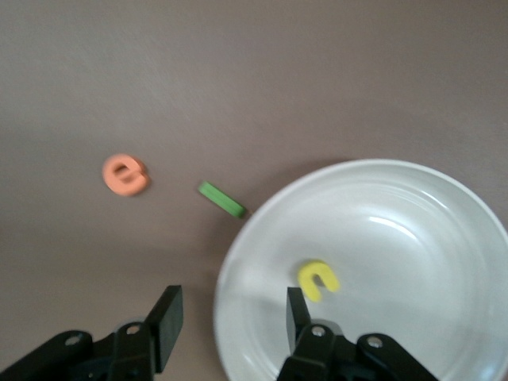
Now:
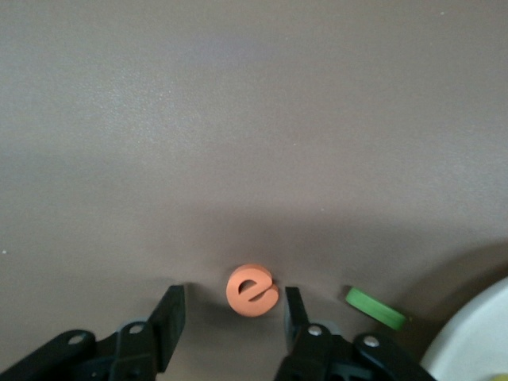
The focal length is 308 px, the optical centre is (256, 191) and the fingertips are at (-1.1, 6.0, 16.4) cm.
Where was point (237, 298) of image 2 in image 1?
[113, 180]
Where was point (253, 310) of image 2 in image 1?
[127, 191]
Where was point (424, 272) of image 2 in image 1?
[264, 176]
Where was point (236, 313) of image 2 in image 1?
[113, 191]
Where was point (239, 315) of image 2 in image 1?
[115, 193]
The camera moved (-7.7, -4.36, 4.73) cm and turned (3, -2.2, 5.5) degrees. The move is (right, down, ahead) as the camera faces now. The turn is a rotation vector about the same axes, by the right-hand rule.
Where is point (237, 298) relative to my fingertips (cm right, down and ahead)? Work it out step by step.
Match in image 1: (113, 180)
Lens distortion: small
Corrected for the turn = (113, 180) rotated by (-3, 2.2, -5.5) degrees = (127, 209)
Parallax in x = 127 − 237 = -110 px
Pixels from centre = 127 − 256 = -129 px
Depth = (focal length × move right − pixels from centre × move ahead) ÷ parallax = (308 × (-7.7) − (-129) × 4.73) ÷ (-110) = (-2371.6 − (-610.17)) ÷ (-110) = -1761.43 ÷ (-110) = 16.0 cm
Right of the camera = (x − centre x) × depth ÷ focal length = (237 − 256) × 16.0 ÷ 308 = -1.0 cm
Down from the camera = (y − centre y) × depth ÷ focal length = (298 − 191) × 16.0 ÷ 308 = 5.6 cm
Offset = (right, down, depth) − fingertips = (-1.0, 5.6, 16.0) − (-1.1, 6.0, 16.4) = (0.1, -0.4, -0.4) cm
Between the fingers? yes
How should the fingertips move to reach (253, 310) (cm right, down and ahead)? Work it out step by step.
Match in image 1: (127, 191)
Lens distortion: small
Corrected for the turn = (127, 191) rotated by (-3, 2.2, -5.5) degrees = (142, 219)
Parallax in x = 142 − 253 = -111 px
Pixels from centre = 142 − 256 = -114 px
Depth = (focal length × move right − pixels from centre × move ahead) ÷ parallax = (308 × (-7.7) − (-114) × 4.73) ÷ (-111) = (-2371.6 − (-539.22)) ÷ (-111) = -1832.38 ÷ (-111) = 16.5 cm
Right of the camera = (x − centre x) × depth ÷ focal length = (253 − 256) × 16.5 ÷ 308 = -0.2 cm
Down from the camera = (y − centre y) × depth ÷ focal length = (310 − 191) × 16.5 ÷ 308 = 6.4 cm
Offset = (right, down, depth) − fingertips = (-0.2, 6.4, 16.5) − (-1.1, 6.0, 16.4) = (0.9, 0.4, 0.1) cm
Between the fingers? yes
